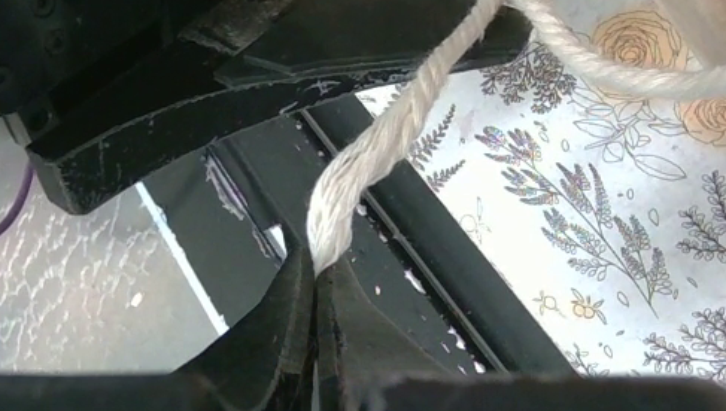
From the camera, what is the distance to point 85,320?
468 millimetres

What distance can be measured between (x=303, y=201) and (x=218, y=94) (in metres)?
0.221

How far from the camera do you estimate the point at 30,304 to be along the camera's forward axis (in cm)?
50.6

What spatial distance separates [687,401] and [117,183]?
0.140 metres

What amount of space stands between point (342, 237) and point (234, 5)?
0.248 ft

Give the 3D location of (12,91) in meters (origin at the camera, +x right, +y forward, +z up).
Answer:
(-0.074, 0.129, 0.024)

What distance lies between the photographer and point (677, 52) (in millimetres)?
271

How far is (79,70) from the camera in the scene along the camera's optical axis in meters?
0.141

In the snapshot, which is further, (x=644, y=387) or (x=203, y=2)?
(x=203, y=2)

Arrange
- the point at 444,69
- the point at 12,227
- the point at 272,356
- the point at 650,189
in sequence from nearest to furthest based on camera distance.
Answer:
the point at 272,356
the point at 444,69
the point at 650,189
the point at 12,227

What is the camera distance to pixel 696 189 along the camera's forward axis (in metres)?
0.267

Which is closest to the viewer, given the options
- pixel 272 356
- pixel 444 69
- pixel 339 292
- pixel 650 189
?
pixel 272 356

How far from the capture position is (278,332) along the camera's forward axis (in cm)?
9.1

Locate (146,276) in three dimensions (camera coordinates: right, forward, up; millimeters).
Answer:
(-148, 434, -48)

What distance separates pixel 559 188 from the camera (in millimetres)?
295

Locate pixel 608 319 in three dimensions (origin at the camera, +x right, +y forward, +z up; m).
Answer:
(0.105, 0.285, -0.049)

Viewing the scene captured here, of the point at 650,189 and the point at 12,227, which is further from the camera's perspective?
the point at 12,227

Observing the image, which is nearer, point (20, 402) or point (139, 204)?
point (20, 402)

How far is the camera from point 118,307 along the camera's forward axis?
1.475 ft

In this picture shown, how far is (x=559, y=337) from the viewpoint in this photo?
29.5 centimetres

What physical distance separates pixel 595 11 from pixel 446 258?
133 mm

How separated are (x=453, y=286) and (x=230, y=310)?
146mm

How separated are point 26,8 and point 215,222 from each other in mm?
283
